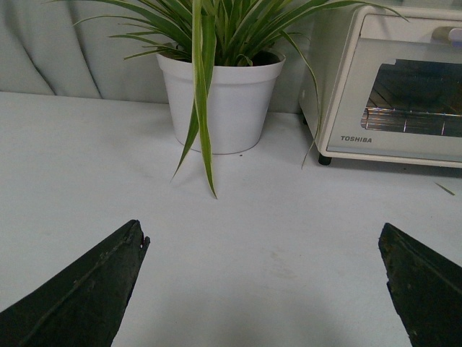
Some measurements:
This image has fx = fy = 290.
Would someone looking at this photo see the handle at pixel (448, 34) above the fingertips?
Yes.
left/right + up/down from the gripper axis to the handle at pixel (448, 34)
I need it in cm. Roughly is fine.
Move 20 centimetres right and 5 centimetres up.
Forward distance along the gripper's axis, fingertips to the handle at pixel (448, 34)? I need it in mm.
Estimated 233 millimetres.
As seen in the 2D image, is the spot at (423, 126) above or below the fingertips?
The spot at (423, 126) appears above the fingertips in the 2D image.
